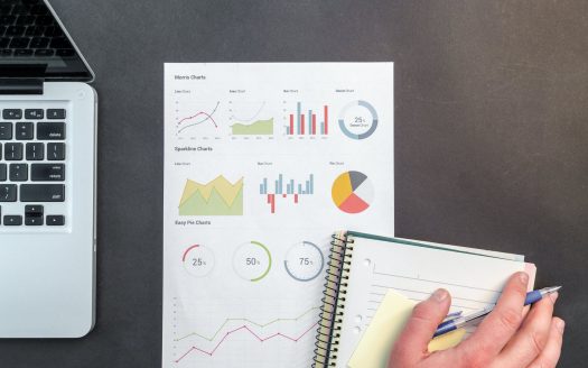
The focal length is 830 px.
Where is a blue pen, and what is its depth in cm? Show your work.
Location: (485, 311)
Opposite edges: (432, 336), (560, 286)
Apparent span = √((560 - 432)² + (336 - 286)²) = 137 px
True span ≈ 12.4 cm
Distance from the camera = focal length × true span / apparent span = 830 × 12.4 / 137 = 75.1 cm
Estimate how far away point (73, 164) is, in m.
0.763
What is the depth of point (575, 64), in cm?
79.0
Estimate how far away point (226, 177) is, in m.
0.785
